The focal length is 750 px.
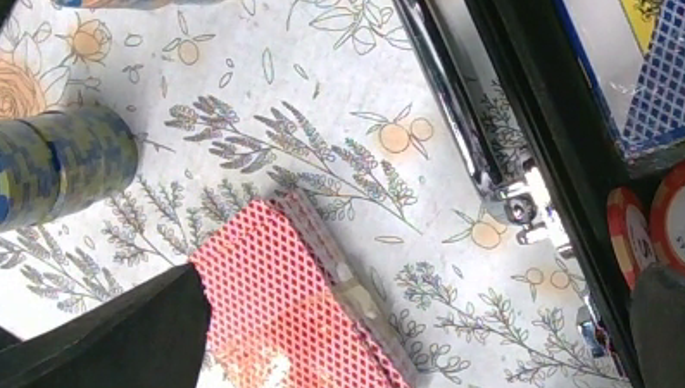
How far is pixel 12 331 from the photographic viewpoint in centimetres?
37.4

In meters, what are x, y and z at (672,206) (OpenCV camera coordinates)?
(0.097, 0.004, 0.211)

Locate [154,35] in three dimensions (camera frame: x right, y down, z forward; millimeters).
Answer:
(-73, -62, 301)

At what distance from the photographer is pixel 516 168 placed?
0.825 ft

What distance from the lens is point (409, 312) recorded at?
11.14 inches

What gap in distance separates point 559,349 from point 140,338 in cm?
18.2

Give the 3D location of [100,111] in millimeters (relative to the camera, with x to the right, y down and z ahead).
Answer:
(-96, -33, 311)

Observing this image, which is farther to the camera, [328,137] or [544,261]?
[328,137]

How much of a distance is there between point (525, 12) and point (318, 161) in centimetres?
10.5

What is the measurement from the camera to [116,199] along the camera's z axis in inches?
12.89

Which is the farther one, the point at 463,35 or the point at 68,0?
the point at 463,35

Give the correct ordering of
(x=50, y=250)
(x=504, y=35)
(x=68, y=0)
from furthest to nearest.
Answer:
1. (x=50, y=250)
2. (x=68, y=0)
3. (x=504, y=35)

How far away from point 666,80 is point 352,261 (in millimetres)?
136

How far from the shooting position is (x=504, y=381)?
0.273 meters

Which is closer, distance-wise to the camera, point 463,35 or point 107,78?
point 463,35

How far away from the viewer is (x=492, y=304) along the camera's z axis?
0.268m

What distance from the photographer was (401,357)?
27.8 centimetres

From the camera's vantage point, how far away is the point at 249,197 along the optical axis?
11.82 inches

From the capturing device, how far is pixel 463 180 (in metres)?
0.262

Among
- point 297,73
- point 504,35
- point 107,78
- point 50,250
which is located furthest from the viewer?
point 50,250

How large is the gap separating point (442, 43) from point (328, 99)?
5.2 cm

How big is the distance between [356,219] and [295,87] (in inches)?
2.14

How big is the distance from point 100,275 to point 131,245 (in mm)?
24
